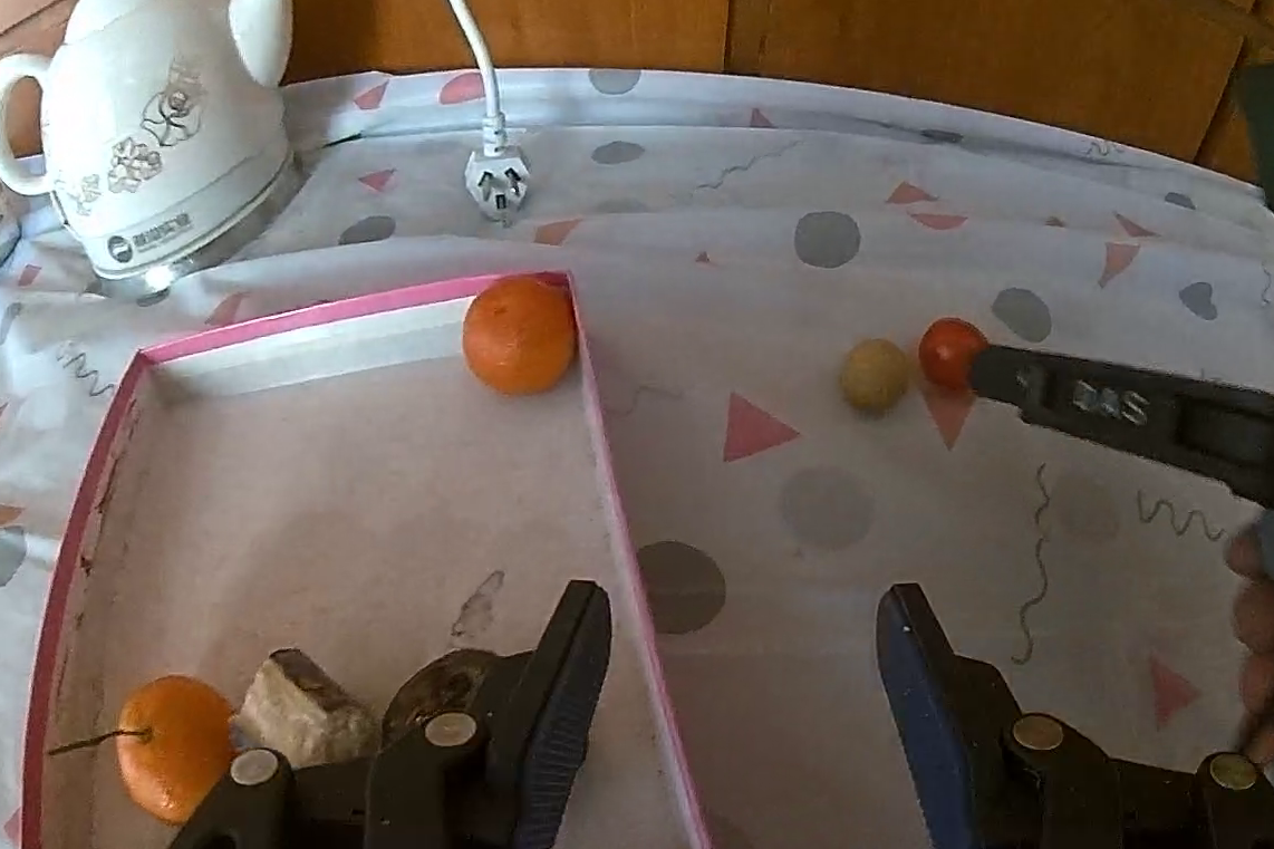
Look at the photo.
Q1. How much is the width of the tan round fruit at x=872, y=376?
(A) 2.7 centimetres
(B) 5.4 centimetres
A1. A

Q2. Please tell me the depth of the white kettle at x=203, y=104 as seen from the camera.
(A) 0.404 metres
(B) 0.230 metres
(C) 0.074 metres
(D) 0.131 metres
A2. B

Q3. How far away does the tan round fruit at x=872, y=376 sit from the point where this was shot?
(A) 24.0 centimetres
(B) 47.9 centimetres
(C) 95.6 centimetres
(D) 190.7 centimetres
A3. A

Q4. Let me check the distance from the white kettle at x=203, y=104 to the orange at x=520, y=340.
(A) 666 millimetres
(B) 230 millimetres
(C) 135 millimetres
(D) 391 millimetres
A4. B

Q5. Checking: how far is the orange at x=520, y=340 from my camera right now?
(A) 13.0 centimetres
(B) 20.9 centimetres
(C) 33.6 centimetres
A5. B

